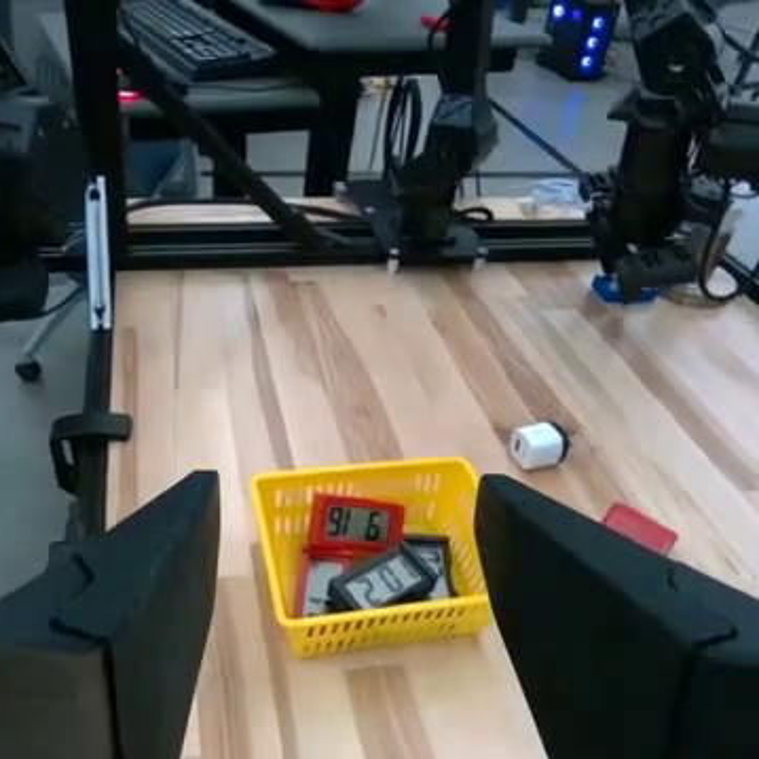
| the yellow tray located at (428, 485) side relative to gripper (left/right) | right |
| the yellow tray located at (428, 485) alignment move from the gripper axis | 86 millimeters to the right and 177 millimeters down |
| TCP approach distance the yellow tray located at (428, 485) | 327 millimeters |
